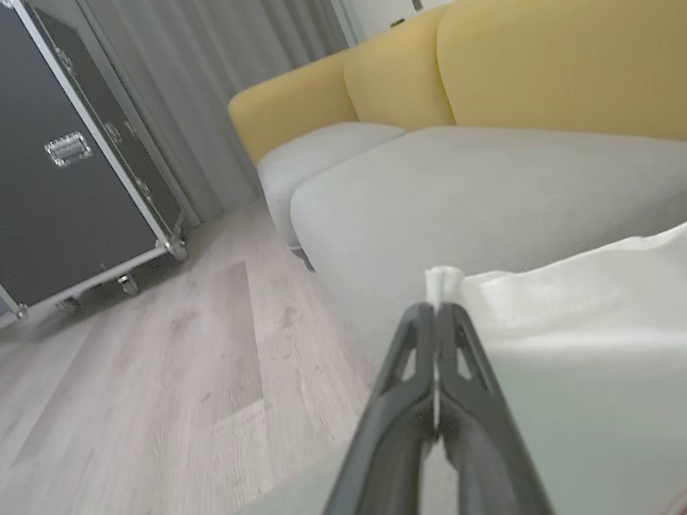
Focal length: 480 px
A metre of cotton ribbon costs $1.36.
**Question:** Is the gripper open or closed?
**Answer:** Closed, or nearly so.

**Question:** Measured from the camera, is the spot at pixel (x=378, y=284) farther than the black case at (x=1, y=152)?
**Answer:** No

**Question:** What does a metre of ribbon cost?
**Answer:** A metre of the ribbon costs $1.36.

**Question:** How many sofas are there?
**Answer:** Just one.

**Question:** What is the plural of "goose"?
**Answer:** Geese.

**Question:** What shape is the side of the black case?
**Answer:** It is rectangular.

